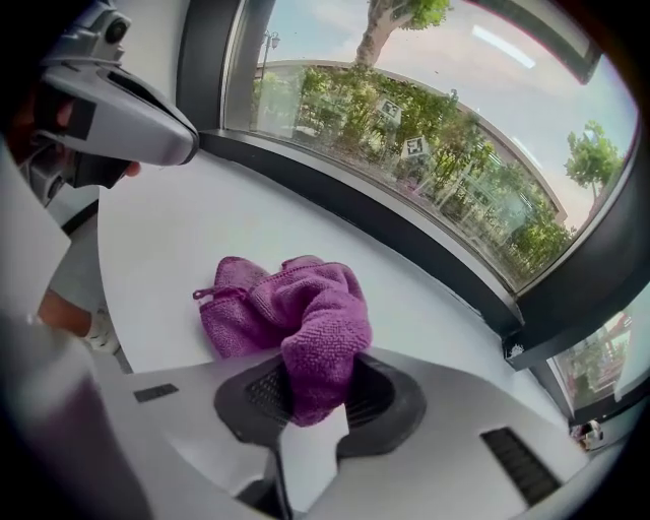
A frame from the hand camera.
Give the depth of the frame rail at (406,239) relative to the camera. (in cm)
About 19.6 cm.
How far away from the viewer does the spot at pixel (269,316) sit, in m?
Somewhere near 0.107 m.
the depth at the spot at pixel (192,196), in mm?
Its depth is about 187 mm.
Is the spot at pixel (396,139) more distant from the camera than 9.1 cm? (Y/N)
Y
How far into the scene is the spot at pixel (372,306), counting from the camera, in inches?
Roughly 6.1 in from the viewpoint.
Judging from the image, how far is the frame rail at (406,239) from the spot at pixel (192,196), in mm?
Estimated: 331 mm.
